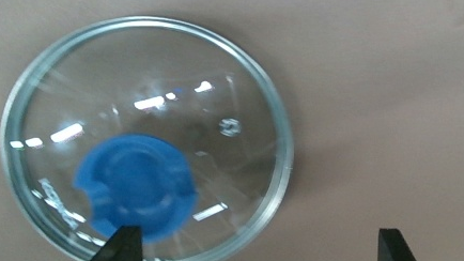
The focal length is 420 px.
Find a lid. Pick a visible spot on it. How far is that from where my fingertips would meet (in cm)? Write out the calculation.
Where the fingertips would meet: pixel (261, 237), depth: about 16.4 cm
Lid: pixel (145, 123), depth: about 25.6 cm
Ahead = object depth - fingertip depth = 25.6 - 16.4 = 9.2 cm
Right of the fingertips: about -7.7 cm
Down from the fingertips: about -3.6 cm
Total distance = sqrt(ahead^2 + right^2 + down^2) = sqrt(9.2^2 + (-7.7)^2 + (-3.6)^2) = 12.5 cm
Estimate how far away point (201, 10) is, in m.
0.246
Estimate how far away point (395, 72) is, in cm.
27.1
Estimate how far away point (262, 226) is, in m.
0.278
